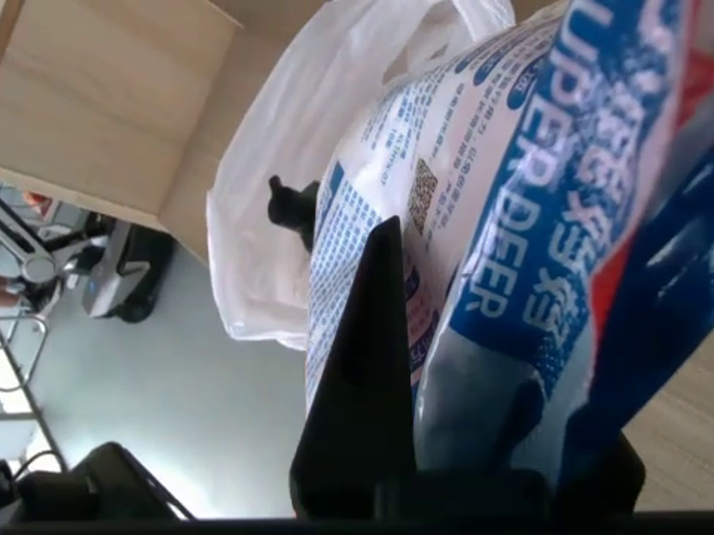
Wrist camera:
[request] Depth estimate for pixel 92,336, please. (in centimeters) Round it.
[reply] approximately 276 cm
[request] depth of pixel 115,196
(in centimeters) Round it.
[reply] approximately 75 cm
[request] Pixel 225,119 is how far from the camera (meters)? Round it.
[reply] approximately 0.73 m
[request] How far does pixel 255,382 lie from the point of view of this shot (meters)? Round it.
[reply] approximately 1.83 m
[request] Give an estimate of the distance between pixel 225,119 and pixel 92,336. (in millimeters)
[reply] approximately 2457 mm
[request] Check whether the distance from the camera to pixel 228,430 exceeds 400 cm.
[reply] no
